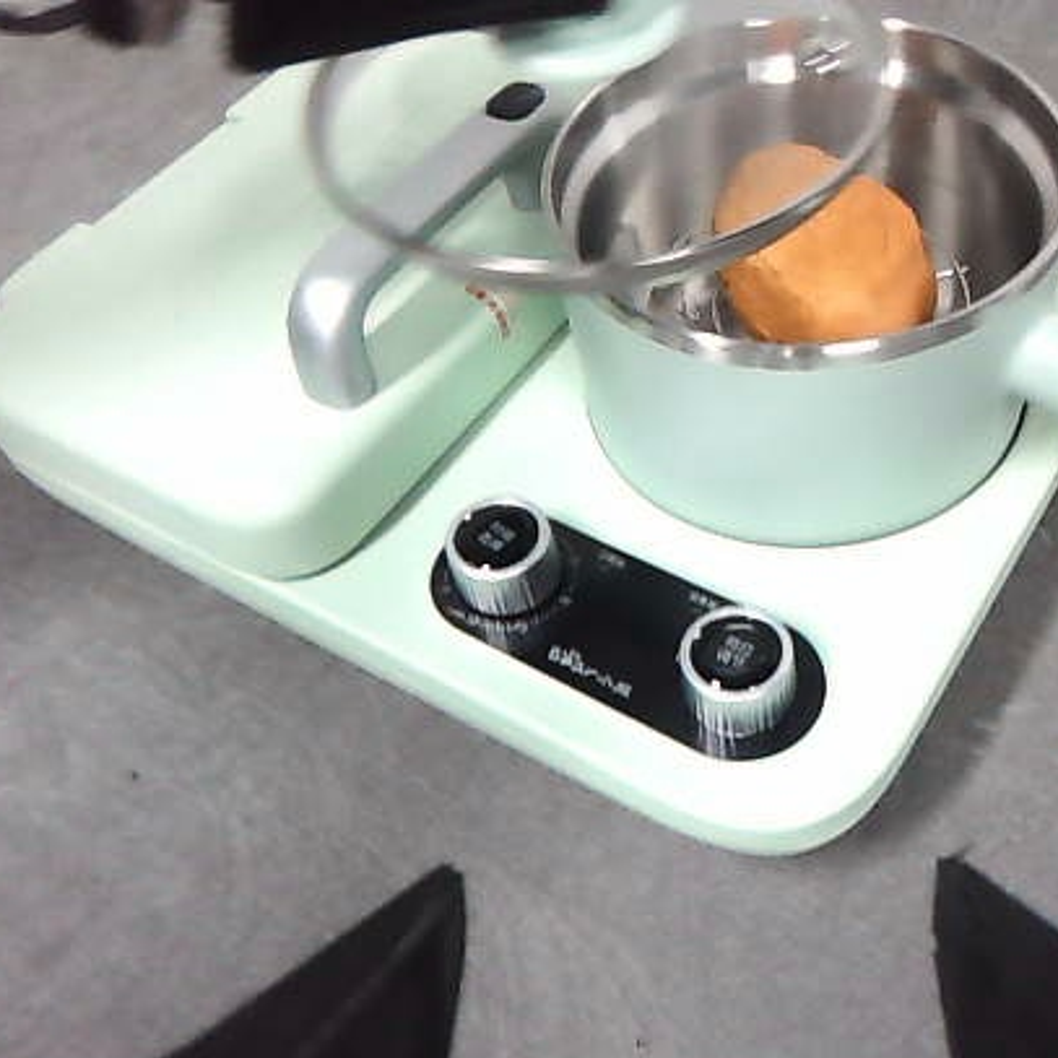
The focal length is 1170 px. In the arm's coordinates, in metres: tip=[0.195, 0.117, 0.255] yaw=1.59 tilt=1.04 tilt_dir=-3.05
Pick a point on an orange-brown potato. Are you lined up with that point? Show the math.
Orange-brown potato: at (825, 243)
Spot straight below the gripper: below the image
Gap right in the image ≈ 0.026 m
Gap up in the image ≈ 0.239 m
Image right, in the arm's axes = (cos(yaw), sin(yaw)) = (cos(1.59), sin(1.59)) = (-0.019, 1.000)
Image up, in the arm's axes = (-sin(yaw), cos(yaw)) = (-1.000, -0.019)
Move = gap right × image right + gap up × image up = 0.026 × (-0.019, 1.000) + 0.239 × (-1.000, -0.019) = (-0.239, 0.021) m
Target = tip + move = (0.195, 0.117) + (-0.239, 0.021) = (-0.044, 0.138) m
Distance to move = √((-0.239)² + 0.021²) = 0.240 m
Lined up (within 0.02 m)? 0.240 ≥ 0.02, so no
